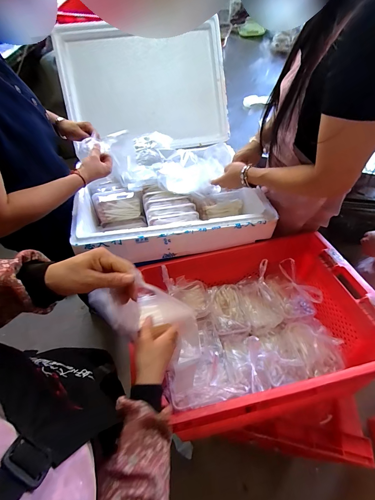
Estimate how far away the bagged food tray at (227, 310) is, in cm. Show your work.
Endpoints: (221, 285), (235, 334)
Actual size ≈ 15.9 cm
Size in the image = √((235 - 221)² + (334 - 285)²) = 51 px
Focal length ≈ 260 px
Depth = focal length · actual size / size in the image = 260 · 15.9 / 51 = 81.1 cm
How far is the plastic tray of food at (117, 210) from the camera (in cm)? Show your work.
Endpoints: (95, 210), (141, 203)
Actual size ≈ 17.1 cm
Size in the image = √((141 - 95)² + (210 - 203)²) = 47 px
Depth = focal length · actual size / size in the image = 260 · 17.1 / 47 = 94.6 cm
